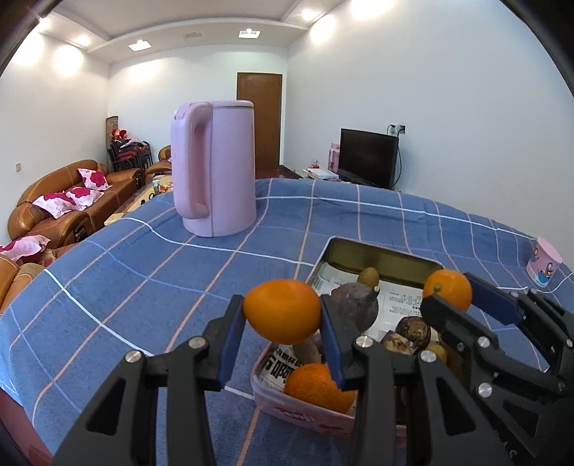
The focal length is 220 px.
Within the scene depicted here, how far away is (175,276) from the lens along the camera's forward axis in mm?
247

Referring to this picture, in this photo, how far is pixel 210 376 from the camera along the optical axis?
6.3 cm

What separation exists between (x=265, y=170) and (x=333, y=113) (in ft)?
7.36

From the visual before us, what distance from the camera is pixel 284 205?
42.3 cm

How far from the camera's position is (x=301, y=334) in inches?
3.79

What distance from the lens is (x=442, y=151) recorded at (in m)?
1.06

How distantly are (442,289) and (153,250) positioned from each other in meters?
0.34

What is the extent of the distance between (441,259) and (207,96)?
4334 millimetres

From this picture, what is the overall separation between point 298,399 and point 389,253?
0.644ft

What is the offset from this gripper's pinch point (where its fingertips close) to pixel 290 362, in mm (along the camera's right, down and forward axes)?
(8, 59, 27)

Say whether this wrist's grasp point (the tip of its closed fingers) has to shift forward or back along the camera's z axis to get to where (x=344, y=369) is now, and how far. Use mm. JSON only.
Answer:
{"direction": "back", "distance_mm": 63}

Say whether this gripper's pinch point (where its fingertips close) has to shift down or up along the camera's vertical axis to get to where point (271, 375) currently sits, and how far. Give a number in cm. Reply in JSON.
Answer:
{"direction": "down", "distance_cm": 6.2}

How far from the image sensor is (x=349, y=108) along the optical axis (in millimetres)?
1945

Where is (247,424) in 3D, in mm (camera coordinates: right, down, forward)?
(-23, 125, 113)

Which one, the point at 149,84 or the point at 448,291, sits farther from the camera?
the point at 149,84

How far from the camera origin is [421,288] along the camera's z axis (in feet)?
0.78

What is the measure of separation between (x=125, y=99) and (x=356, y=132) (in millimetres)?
4111

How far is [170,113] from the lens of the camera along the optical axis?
313.3 cm

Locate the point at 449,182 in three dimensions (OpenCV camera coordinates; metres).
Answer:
(1.098, -0.409, 1.073)

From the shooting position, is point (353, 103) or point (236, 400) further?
point (353, 103)

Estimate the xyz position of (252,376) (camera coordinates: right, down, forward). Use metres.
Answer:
(-0.017, 0.077, 0.112)

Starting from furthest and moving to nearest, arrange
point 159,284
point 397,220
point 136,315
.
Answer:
point 397,220 → point 159,284 → point 136,315

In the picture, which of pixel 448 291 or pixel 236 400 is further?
pixel 236 400

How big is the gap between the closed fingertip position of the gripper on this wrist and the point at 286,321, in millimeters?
36

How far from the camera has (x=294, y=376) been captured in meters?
0.12

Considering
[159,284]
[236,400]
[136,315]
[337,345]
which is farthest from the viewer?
[159,284]

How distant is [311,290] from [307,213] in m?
0.31
